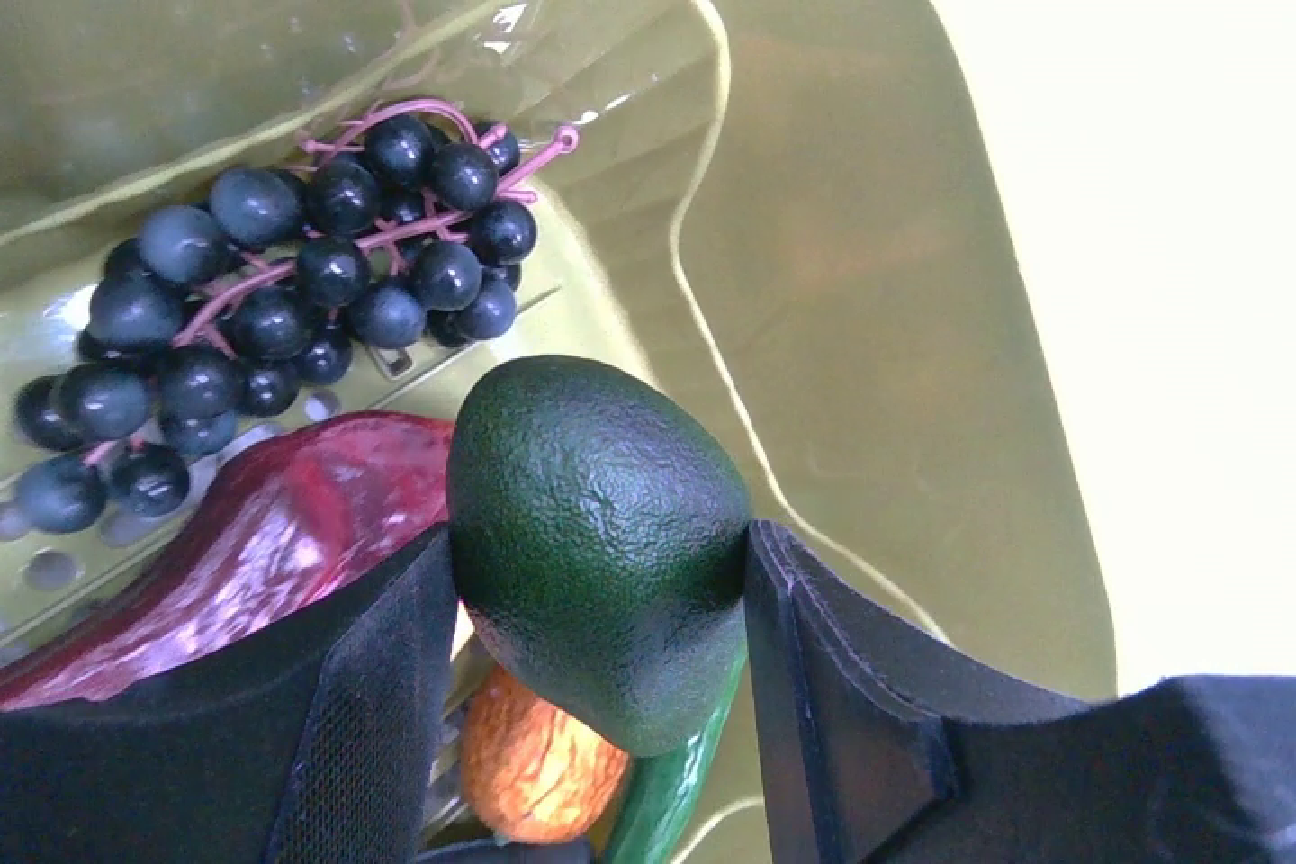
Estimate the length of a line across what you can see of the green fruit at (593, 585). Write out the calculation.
True size ≈ 6.7 cm
Opposite edges: (586, 723), (605, 363)
Size in pixels = √((605 − 586)² + (723 − 363)²) = 361 px
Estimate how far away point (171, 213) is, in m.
0.176
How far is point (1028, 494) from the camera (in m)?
0.204
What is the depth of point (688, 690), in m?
0.145
